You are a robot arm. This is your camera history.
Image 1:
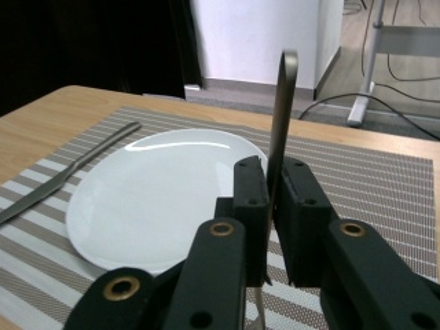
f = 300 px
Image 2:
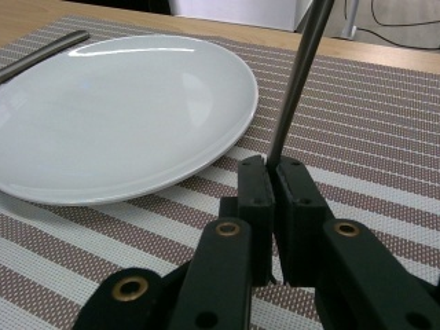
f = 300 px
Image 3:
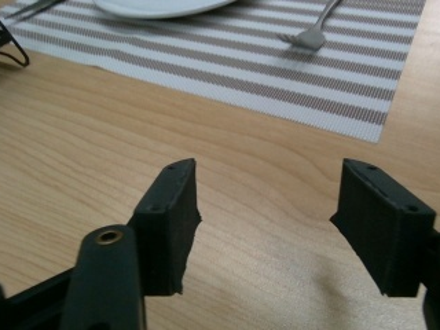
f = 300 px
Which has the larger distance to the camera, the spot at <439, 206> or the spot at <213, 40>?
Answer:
spot at <213, 40>
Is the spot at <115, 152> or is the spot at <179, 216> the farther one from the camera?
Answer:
spot at <115, 152>
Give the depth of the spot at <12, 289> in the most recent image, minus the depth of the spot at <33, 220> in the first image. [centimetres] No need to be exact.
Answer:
-17
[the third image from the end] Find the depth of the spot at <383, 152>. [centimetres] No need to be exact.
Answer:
32
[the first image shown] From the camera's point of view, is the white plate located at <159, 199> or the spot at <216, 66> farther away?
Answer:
spot at <216, 66>
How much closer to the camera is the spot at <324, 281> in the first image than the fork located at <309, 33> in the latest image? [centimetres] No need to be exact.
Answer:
16
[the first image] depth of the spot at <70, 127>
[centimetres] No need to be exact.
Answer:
47
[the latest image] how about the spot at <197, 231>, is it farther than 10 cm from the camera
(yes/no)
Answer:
yes
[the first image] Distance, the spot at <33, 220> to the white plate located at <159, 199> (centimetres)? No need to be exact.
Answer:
13
